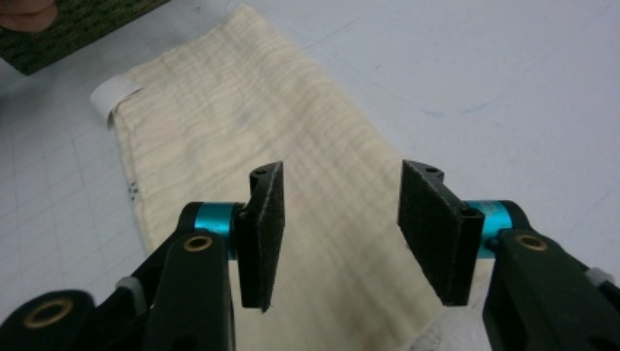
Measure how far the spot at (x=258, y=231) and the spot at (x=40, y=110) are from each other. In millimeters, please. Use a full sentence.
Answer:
distance from the spot at (x=258, y=231) to the spot at (x=40, y=110) is roughly 330mm
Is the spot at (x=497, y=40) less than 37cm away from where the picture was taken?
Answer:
Yes
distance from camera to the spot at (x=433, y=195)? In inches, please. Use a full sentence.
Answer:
The camera is separated from the spot at (x=433, y=195) by 3.2in.
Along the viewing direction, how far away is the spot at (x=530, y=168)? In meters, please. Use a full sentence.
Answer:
From the viewpoint of this photo, the spot at (x=530, y=168) is 0.158m away.
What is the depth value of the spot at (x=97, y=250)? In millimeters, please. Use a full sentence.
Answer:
Measured from the camera, the spot at (x=97, y=250) is 187mm away.
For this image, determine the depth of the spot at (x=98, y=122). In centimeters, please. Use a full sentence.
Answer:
In camera coordinates, the spot at (x=98, y=122) has a depth of 26.0cm.
